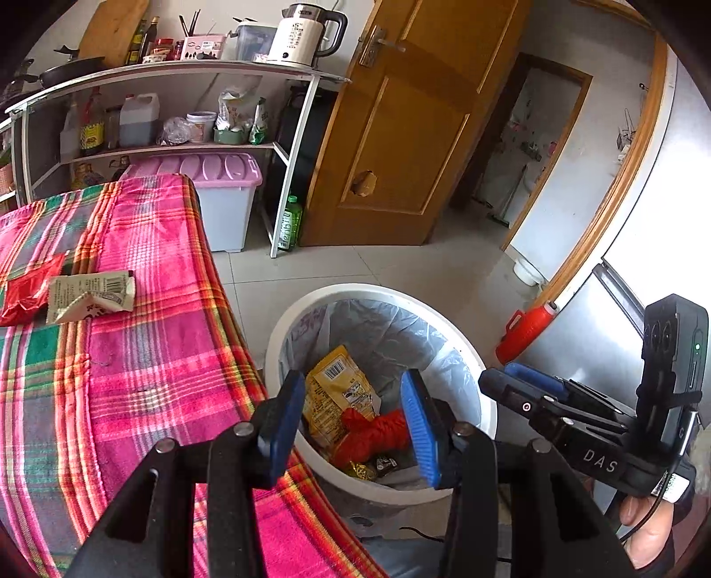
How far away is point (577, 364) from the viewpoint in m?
0.432

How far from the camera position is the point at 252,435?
7.2 cm

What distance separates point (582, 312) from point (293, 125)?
1.151 m

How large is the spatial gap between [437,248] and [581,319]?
1.285 metres

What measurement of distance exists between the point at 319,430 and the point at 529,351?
1.762 ft

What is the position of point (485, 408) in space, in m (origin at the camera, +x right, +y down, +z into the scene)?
(0.144, 0.110, 0.253)

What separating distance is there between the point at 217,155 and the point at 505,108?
2639 mm

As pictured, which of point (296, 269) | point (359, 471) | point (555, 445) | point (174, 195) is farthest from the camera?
point (296, 269)

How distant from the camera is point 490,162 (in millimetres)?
2388

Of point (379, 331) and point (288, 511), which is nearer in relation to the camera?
point (288, 511)

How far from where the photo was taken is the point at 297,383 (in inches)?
4.23

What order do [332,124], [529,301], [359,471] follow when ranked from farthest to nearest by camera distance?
[529,301] > [332,124] > [359,471]

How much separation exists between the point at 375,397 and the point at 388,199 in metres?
1.053

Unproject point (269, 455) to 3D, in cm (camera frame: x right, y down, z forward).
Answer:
(-2.4, 4.3, 6.8)

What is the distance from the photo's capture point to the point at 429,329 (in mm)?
335

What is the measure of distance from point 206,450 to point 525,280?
228.0cm

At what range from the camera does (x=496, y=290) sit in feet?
5.064

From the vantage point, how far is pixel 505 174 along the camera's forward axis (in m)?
2.612

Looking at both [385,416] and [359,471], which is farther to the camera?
[385,416]

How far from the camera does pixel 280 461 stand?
71 millimetres

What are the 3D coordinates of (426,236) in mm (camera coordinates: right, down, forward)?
(442, -407, 1528)

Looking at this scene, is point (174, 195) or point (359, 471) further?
point (174, 195)

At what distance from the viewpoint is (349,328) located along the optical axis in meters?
0.344
